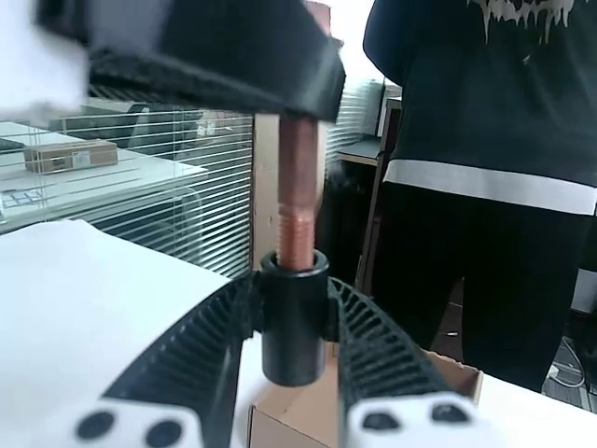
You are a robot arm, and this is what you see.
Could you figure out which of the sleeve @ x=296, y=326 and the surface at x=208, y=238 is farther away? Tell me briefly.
Looks like the surface at x=208, y=238.

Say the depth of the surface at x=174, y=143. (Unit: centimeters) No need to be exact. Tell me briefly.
Close to 108 cm.

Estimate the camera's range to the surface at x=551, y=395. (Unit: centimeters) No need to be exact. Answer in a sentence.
I'd say 140 cm.

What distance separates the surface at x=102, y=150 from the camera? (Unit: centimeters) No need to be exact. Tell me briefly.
96 cm from the camera.

